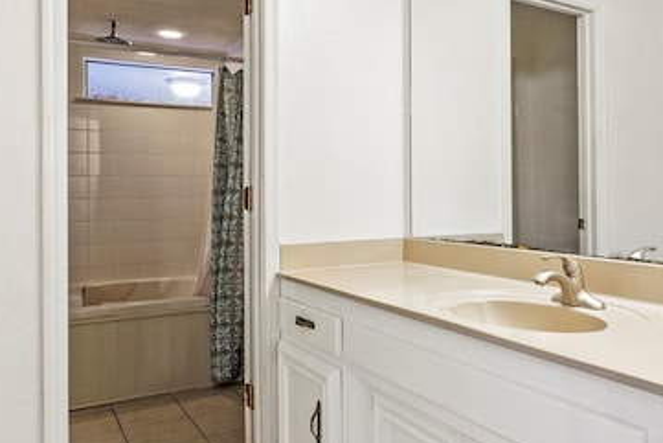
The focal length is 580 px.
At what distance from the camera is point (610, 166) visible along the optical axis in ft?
5.03

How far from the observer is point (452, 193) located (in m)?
2.13

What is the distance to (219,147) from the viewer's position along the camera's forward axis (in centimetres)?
344

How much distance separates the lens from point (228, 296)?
11.0 ft

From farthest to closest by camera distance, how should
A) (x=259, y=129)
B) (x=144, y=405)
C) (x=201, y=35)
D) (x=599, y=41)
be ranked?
(x=201, y=35)
(x=144, y=405)
(x=259, y=129)
(x=599, y=41)

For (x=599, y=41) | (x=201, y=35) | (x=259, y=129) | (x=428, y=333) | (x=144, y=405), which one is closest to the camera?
(x=428, y=333)

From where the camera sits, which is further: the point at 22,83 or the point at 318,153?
the point at 318,153

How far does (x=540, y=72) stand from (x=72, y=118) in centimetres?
333

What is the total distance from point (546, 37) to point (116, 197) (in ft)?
10.9

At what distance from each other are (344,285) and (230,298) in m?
1.79

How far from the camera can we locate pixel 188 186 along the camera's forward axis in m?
4.43

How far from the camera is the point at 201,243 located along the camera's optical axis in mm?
4455

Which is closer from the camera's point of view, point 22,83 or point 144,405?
point 22,83

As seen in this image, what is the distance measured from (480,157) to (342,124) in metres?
0.53

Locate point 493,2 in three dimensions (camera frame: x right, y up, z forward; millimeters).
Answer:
(562, 758, 1916)

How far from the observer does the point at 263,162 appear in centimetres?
207

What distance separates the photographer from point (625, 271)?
55.7 inches

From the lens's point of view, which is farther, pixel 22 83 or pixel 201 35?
pixel 201 35

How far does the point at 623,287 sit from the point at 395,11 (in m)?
1.41

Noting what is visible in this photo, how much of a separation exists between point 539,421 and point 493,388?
0.39 feet

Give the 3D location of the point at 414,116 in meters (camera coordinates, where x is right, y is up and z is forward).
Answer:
(0.33, 0.42, 2.25)

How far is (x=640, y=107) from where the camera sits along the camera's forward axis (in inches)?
56.7

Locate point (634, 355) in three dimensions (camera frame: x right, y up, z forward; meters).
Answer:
(0.50, -0.22, 0.91)
